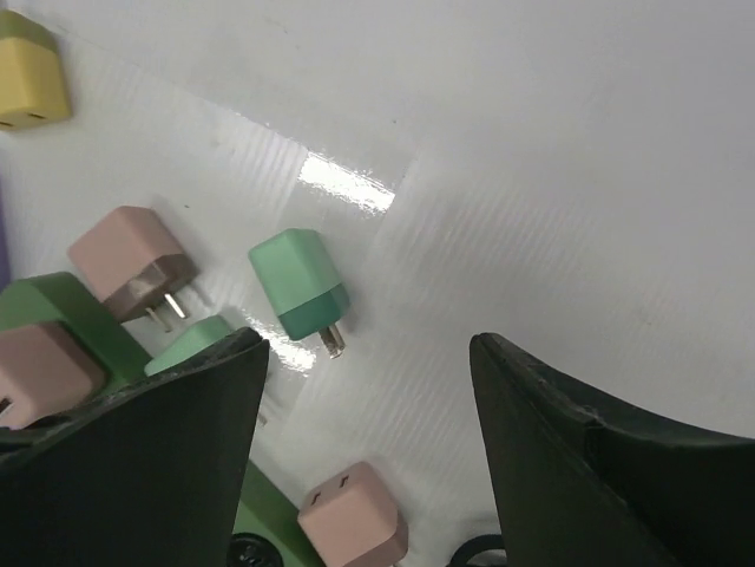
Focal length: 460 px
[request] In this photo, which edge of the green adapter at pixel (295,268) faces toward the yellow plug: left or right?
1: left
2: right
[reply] 1
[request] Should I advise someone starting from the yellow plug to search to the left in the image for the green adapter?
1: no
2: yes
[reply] 1
